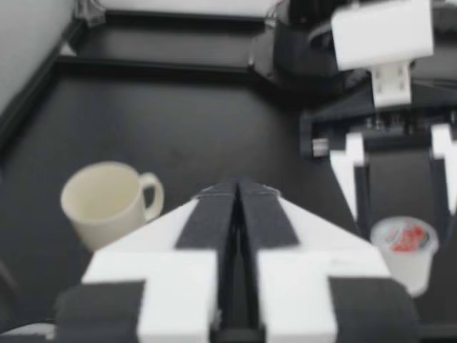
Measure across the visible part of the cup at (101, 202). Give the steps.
Physical size ≈ 9.3 cm
Edge pixels: (70, 220), (153, 174)
Size in pixels = √((153 − 70)² + (220 − 174)²) = 95 px
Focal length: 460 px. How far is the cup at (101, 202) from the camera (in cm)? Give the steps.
Depth = focal length × physical size ÷ size in pixels = 460 × 9.3 ÷ 95 = 45.0 cm
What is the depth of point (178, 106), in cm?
64.9
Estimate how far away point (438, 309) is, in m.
0.43
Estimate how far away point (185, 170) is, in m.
0.56
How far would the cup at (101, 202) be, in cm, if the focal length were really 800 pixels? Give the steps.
Depth = focal length × physical size ÷ size in pixels = 800 × 9.3 ÷ 95 = 78.3 cm
